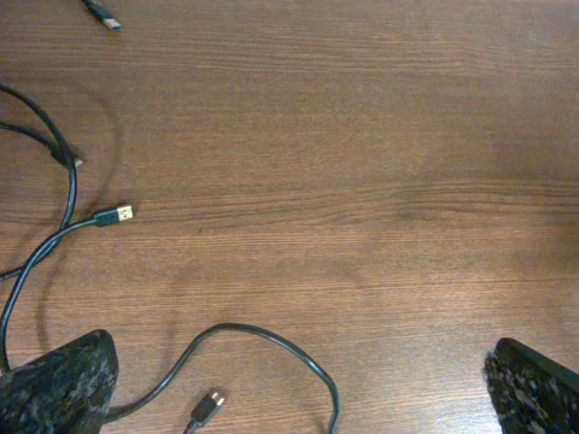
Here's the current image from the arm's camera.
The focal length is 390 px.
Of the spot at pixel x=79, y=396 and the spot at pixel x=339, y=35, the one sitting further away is the spot at pixel x=339, y=35.
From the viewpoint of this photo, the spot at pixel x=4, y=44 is 41.1 centimetres away.
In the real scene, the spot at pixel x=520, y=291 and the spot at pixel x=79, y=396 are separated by 40.4 centimetres, point to point.
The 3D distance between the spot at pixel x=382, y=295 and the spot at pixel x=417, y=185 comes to 12.1 centimetres.
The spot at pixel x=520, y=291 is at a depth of 37.7 centimetres.
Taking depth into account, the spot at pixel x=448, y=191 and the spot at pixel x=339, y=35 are 21.4 centimetres apart.
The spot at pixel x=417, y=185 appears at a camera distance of 39.9 centimetres.
